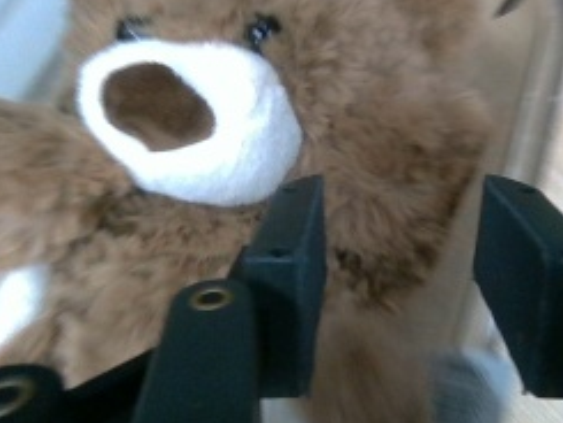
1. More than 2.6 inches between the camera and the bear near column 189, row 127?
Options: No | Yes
Yes
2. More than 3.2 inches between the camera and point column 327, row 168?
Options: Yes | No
Yes
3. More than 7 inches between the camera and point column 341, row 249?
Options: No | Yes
No
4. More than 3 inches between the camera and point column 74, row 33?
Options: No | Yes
Yes
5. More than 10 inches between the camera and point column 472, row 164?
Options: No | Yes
No
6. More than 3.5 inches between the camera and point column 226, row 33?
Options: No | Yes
Yes
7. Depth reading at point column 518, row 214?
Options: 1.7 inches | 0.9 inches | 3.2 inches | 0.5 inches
3.2 inches
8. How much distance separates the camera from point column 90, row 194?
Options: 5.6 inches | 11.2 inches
5.6 inches
